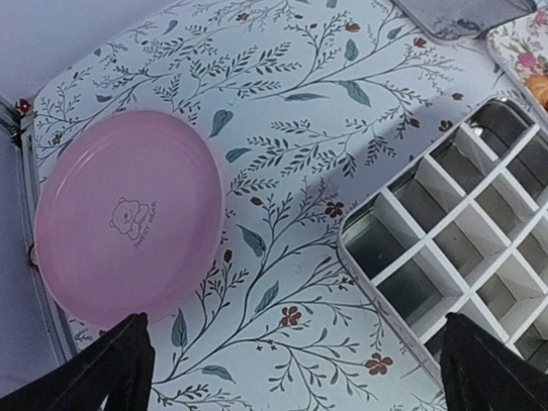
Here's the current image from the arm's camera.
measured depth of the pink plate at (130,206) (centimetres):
28.5
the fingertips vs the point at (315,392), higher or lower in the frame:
higher
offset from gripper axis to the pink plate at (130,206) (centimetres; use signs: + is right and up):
(-14.9, -7.0)
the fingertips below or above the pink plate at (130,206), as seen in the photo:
below
